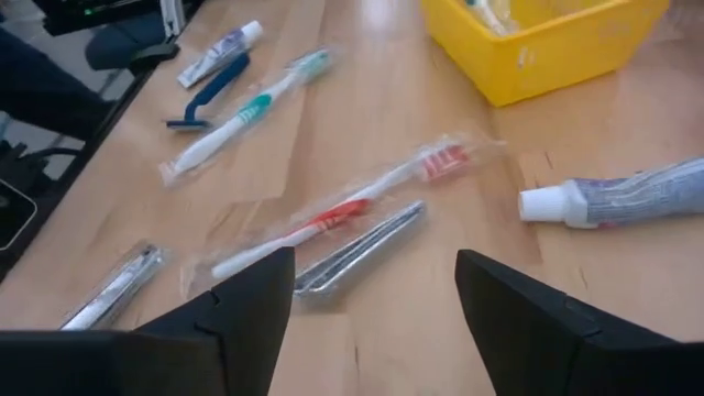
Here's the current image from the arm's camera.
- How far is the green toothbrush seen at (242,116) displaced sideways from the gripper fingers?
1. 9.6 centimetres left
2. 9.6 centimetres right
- 1
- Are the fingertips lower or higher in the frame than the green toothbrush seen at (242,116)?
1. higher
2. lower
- 2
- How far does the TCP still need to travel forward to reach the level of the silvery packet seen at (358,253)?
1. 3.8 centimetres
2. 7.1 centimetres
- 2
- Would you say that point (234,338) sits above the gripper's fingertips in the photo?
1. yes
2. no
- 2
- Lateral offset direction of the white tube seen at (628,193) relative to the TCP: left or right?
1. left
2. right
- 2
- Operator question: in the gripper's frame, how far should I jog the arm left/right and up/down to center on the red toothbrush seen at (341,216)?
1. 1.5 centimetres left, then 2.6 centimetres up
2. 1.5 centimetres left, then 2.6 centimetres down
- 2
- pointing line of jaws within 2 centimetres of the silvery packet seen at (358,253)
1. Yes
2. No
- 2
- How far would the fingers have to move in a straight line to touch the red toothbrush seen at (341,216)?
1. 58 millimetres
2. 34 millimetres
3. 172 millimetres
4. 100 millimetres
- 4
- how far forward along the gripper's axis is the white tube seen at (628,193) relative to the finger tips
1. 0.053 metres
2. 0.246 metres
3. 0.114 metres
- 1
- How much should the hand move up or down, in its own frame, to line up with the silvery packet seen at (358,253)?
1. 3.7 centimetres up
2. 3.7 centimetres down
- 2
